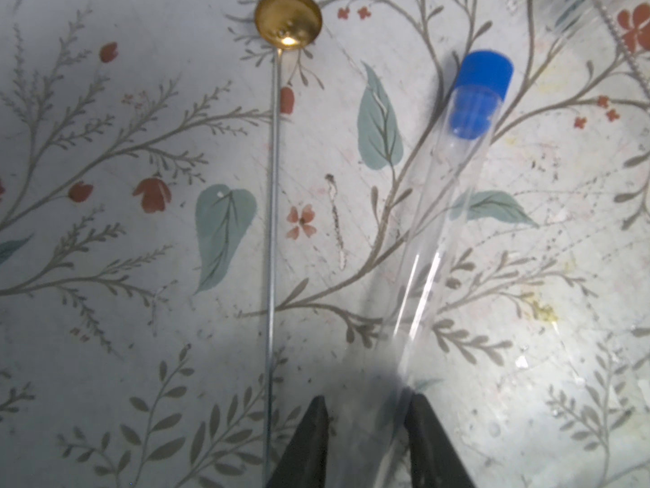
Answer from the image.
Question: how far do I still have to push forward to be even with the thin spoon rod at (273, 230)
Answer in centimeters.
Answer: roughly 2.9 centimeters

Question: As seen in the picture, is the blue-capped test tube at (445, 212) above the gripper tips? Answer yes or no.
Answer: yes

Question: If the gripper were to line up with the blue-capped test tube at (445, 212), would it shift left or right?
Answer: right

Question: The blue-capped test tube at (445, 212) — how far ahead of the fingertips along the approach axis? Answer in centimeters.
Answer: roughly 3.0 centimeters

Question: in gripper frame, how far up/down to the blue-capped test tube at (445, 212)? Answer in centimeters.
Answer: 5.1 centimeters up

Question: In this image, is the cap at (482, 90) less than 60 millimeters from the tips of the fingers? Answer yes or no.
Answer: no

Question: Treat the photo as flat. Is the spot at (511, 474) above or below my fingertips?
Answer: below

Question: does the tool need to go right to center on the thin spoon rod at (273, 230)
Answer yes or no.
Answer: no

